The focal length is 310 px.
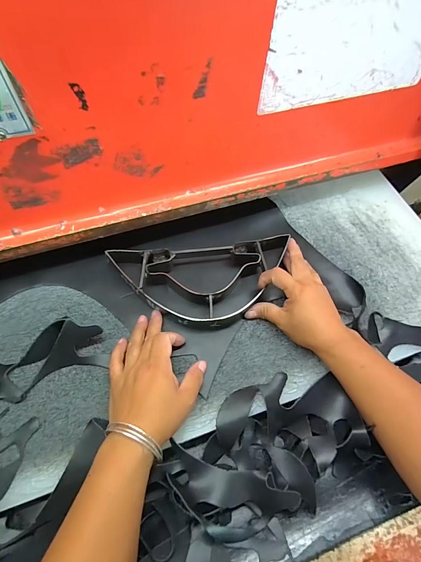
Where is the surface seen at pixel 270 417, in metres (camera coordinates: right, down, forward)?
(0.073, 0.166, 0.378)

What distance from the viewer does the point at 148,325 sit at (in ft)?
1.321

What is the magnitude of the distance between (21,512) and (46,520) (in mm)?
36

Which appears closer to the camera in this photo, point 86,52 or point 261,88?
point 86,52

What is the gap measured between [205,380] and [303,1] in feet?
1.338

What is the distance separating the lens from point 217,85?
0.331 m

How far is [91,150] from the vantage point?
0.341 m

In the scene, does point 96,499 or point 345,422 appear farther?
point 345,422

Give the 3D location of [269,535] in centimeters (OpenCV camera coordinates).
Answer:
(6.4, 27.2, 33.3)

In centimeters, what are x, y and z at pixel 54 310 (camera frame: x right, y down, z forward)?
(-21.2, 4.0, 42.4)

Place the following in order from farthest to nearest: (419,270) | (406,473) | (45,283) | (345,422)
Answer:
(419,270)
(45,283)
(345,422)
(406,473)

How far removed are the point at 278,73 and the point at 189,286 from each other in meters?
0.289

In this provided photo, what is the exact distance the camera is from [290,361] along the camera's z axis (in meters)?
0.411

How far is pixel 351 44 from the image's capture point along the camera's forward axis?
34.6cm

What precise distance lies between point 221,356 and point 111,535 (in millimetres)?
210

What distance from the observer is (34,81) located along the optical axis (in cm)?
26.9

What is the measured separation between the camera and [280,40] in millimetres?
314

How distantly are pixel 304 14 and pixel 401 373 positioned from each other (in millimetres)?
382

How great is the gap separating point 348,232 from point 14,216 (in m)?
0.489

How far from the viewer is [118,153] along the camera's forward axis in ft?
1.168

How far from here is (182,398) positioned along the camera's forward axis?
33.9cm

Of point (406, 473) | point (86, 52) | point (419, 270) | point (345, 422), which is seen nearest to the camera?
point (86, 52)

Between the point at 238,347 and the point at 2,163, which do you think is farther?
the point at 238,347
